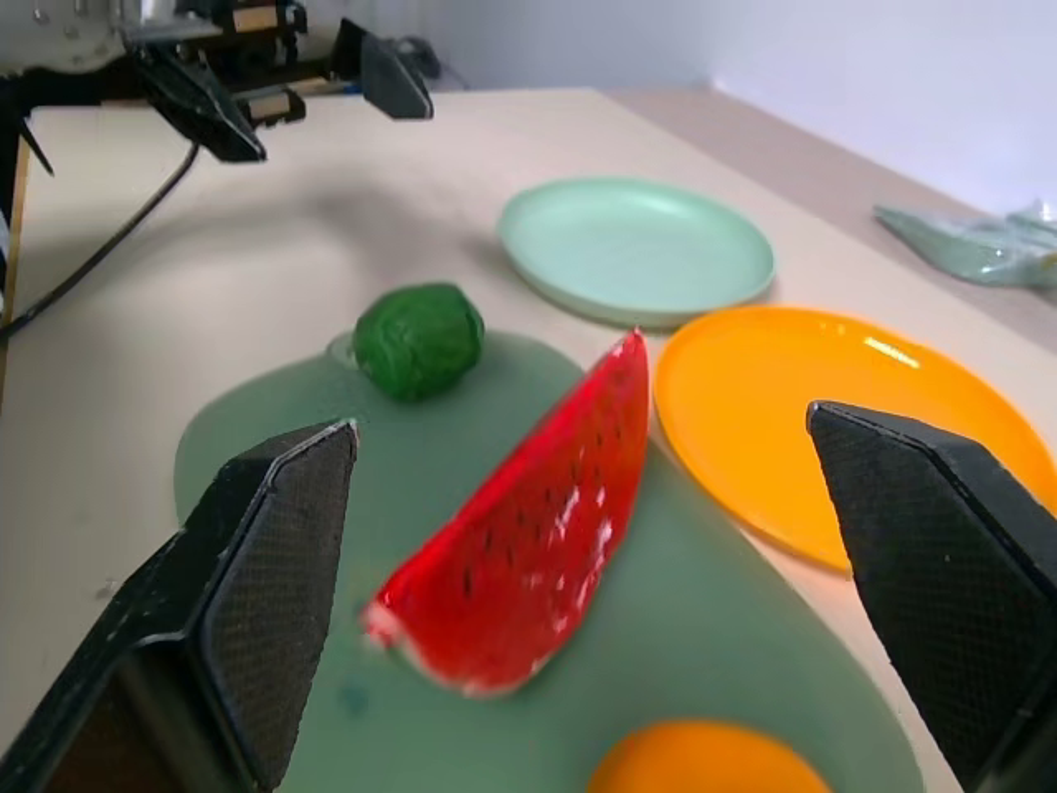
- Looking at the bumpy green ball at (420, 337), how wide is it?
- 2.5 inches
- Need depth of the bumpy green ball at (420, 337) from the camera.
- 12.1 inches
